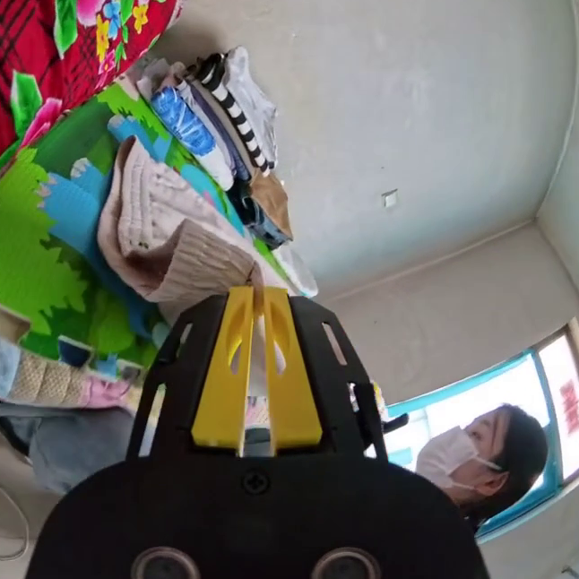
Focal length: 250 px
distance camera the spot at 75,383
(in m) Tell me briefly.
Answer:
The spot at 75,383 sits about 0.21 m away.
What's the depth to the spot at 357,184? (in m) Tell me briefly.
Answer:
Looks like 1.39 m.
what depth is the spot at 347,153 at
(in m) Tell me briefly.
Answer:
I'd estimate 1.20 m.
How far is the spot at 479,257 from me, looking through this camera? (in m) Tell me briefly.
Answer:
I'd estimate 2.14 m.
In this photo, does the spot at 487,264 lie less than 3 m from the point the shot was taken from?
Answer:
yep
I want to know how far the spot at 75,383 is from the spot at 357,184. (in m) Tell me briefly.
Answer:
Roughly 1.53 m in a straight line.
